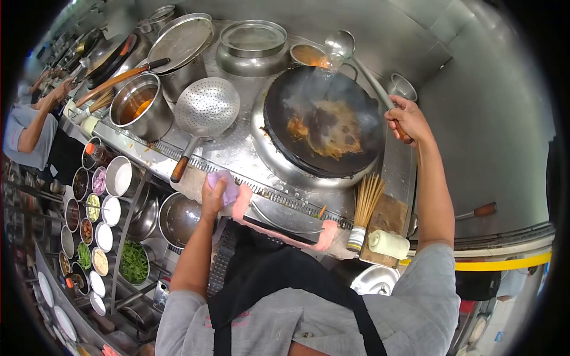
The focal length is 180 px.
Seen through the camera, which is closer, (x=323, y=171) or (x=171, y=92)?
(x=323, y=171)

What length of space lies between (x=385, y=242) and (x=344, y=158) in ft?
1.102

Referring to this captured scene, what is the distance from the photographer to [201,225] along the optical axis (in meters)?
0.444

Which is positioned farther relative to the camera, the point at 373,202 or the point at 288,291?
the point at 373,202

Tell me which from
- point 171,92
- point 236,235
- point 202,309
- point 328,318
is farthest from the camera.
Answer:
point 236,235

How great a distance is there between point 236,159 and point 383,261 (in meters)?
0.677

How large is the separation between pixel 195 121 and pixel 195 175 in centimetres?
22.6

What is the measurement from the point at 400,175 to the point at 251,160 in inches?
25.29

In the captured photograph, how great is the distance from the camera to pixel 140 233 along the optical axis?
72.1cm

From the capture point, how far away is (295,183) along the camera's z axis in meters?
0.654

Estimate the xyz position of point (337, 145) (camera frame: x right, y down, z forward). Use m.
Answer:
(0.204, -0.134, 0.641)

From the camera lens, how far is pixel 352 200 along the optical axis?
2.273 feet

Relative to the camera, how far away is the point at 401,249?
54.0 centimetres

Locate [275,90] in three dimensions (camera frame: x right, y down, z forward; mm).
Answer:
(-20, -315, 574)

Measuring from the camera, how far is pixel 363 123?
2.098ft

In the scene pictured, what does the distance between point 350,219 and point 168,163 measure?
72.2 cm

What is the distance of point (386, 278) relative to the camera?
0.678 metres

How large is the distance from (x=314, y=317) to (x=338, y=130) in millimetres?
632

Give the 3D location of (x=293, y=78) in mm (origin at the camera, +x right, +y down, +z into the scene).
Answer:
(44, -382, 593)

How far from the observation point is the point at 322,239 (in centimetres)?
57.9

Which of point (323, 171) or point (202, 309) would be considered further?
point (323, 171)

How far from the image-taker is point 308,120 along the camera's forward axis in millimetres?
647

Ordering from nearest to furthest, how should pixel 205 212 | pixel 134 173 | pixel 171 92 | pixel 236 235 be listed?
pixel 205 212 < pixel 134 173 < pixel 171 92 < pixel 236 235
